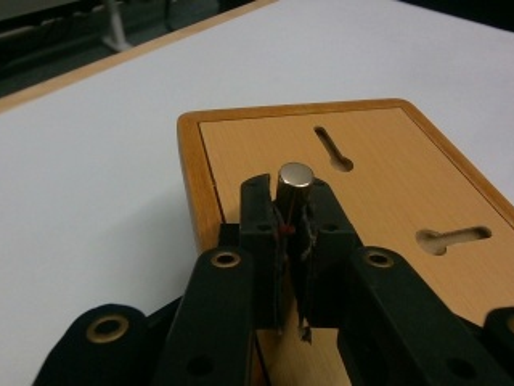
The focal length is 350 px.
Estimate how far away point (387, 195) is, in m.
0.13
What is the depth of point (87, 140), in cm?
25.8
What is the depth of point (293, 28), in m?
0.41
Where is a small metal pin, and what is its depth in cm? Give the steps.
Pixel: (294, 179)
Opposite edges: (283, 220), (300, 163)
Span in the image = sqrt((300 - 283)^2 + (220 - 163)^2) = 59 px
True span: about 1.6 cm
Depth = focal length * true span / span in the image = 350 * 1.6 / 59 = 9.5 cm
